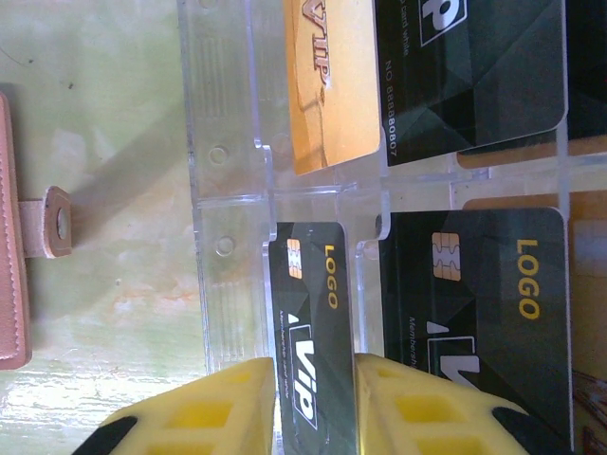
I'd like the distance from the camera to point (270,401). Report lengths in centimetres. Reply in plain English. Relative to the camera, point (270,401) sits at a depth of 8.5 centimeters.
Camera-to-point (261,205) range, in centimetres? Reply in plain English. The estimated depth of point (261,205) from the camera is 15.2 centimeters.
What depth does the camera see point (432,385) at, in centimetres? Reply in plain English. The depth at point (432,385) is 7.2 centimeters.
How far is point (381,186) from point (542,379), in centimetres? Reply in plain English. The actual distance between point (381,186) and point (542,379) is close to 6.2 centimeters.
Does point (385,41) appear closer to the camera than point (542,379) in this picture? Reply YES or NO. NO.
